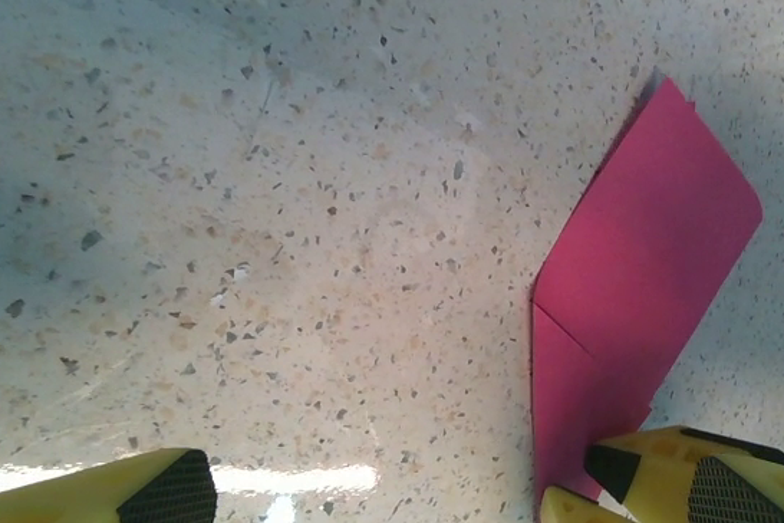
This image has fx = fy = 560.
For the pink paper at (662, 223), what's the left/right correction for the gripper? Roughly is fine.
Roughly 86 millimetres right for the pink paper.
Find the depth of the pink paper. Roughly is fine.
229 millimetres or so.
